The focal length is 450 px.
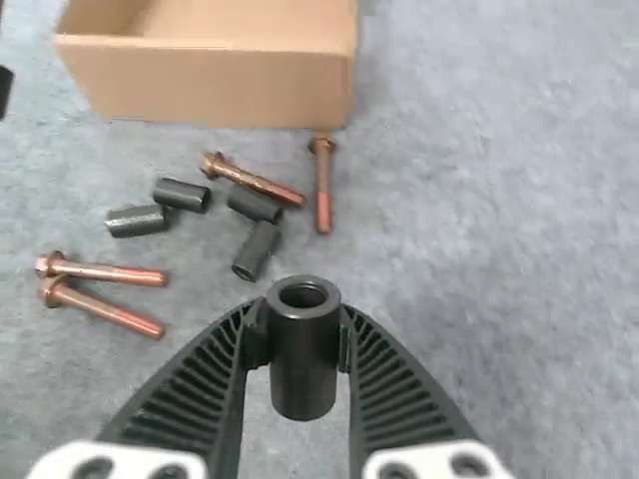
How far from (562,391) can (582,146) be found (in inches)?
7.10

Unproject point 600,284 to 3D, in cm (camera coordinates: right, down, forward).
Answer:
(16.5, 2.7, 27.5)

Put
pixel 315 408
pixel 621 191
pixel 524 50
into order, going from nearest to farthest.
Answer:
pixel 315 408
pixel 621 191
pixel 524 50

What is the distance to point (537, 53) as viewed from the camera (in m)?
0.374

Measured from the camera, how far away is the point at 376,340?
0.375ft

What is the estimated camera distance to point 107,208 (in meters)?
0.299

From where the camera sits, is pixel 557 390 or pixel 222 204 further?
pixel 222 204

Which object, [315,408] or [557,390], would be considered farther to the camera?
[557,390]

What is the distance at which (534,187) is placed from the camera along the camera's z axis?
0.309 metres

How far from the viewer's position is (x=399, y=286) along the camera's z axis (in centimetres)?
27.4

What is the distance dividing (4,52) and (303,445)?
1.295 feet

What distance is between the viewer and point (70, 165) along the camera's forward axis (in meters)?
0.316

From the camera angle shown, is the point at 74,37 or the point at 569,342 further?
the point at 74,37

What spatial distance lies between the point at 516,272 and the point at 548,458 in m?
0.103

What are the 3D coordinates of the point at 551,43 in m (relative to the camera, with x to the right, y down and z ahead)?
(0.188, -0.166, 0.381)

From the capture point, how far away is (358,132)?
0.333 meters

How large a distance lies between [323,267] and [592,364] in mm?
161

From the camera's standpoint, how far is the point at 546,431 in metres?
0.235

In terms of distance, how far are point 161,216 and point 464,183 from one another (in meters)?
0.201

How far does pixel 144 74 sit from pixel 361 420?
0.929 ft

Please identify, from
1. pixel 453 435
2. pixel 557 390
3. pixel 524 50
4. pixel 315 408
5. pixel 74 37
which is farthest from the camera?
pixel 524 50

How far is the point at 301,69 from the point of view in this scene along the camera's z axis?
285mm

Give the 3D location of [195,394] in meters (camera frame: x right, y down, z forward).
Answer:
(-0.027, 0.031, 0.091)
